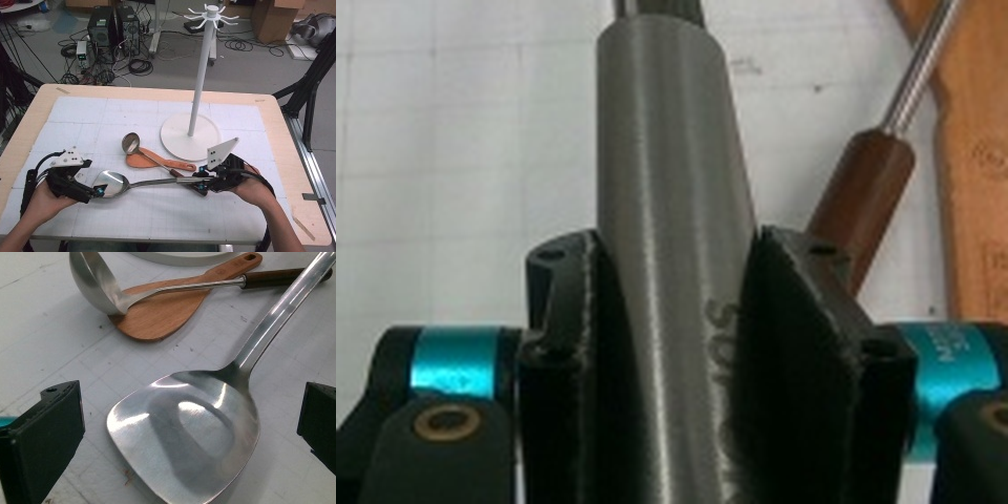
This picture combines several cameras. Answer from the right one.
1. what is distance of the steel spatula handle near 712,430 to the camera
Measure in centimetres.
8.7 centimetres
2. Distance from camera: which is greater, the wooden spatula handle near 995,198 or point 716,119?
the wooden spatula handle near 995,198
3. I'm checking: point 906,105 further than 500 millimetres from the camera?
no
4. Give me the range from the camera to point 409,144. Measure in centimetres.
20.4 centimetres
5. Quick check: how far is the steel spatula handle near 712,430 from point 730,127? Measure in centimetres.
7.3 centimetres
